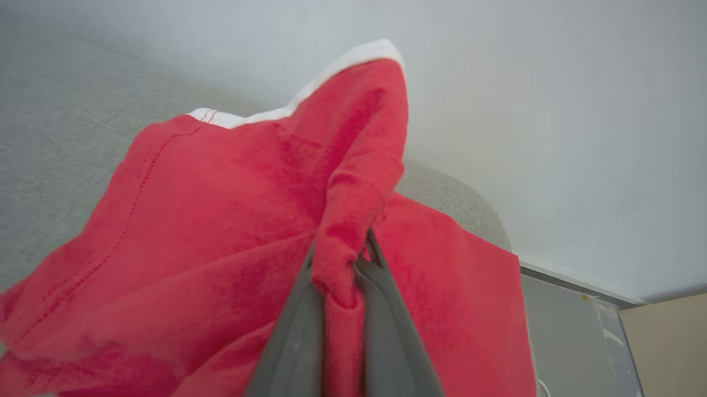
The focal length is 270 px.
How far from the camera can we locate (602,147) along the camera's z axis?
35.1 centimetres

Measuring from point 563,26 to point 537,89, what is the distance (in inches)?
2.63

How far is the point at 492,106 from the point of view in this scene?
1.110 ft

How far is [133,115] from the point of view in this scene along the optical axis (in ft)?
0.726

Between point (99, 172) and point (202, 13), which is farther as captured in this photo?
point (202, 13)

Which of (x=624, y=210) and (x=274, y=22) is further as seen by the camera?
(x=624, y=210)

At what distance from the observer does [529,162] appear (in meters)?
0.391

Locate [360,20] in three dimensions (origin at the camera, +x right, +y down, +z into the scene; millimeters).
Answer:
(10, -217, 293)

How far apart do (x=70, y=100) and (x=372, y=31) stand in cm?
29.0

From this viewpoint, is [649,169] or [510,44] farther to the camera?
[649,169]

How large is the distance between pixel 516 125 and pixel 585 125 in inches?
3.28

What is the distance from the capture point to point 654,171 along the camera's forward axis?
359 mm

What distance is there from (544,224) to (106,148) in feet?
2.011

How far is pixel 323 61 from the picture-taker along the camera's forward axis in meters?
0.333

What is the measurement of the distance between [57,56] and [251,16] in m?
0.192

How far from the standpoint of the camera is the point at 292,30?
1.023ft

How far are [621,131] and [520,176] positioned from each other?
127mm

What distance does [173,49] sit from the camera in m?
0.351

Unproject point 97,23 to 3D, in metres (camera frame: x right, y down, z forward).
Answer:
(-0.337, -0.258, 0.338)

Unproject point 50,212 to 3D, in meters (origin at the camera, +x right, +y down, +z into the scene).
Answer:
(-0.185, -0.003, 0.158)

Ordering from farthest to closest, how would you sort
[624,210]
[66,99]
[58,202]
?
[624,210]
[66,99]
[58,202]

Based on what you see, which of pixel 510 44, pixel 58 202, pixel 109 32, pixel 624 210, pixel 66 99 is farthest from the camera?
pixel 624 210

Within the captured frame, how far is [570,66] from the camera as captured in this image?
0.289 metres
